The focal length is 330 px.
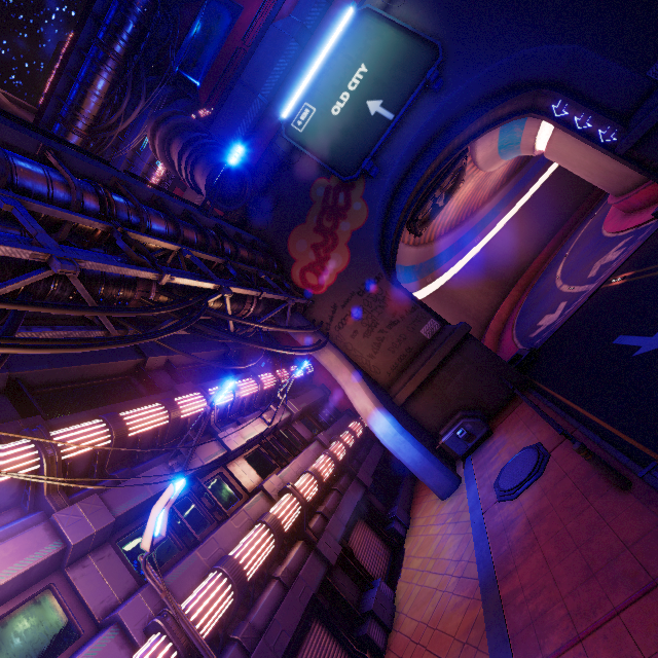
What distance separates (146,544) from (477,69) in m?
22.1

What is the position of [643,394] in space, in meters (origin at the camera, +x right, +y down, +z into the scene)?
(7.85, 1.63, 8.23)

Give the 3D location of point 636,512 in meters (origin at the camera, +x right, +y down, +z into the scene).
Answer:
(5.35, 3.19, 5.72)

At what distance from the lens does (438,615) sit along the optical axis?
8.13 meters

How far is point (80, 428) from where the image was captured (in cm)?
783

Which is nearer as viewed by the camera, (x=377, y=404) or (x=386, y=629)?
(x=386, y=629)

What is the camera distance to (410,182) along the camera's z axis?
19.7 metres

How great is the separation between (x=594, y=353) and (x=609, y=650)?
10344 millimetres

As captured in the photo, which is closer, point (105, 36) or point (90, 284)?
point (90, 284)

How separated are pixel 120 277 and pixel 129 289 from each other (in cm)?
38

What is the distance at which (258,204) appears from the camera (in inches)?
772

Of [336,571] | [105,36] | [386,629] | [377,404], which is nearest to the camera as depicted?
[386,629]

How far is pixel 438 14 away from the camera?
54.6 feet

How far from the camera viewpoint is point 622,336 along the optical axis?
11.3 meters

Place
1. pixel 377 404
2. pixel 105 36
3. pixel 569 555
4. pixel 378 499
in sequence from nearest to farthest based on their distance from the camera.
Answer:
pixel 569 555 < pixel 377 404 < pixel 378 499 < pixel 105 36

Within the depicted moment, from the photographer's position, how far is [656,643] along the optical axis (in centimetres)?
416

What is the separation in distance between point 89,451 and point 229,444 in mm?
4202

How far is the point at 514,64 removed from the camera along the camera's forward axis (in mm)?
16188

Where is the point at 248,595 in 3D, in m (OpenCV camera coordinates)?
(-2.01, 6.65, 8.20)

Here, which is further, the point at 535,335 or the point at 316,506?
the point at 535,335

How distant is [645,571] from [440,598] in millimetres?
5318

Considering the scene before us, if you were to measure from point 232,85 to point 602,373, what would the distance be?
2707 cm

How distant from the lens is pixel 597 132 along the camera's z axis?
17.9 metres
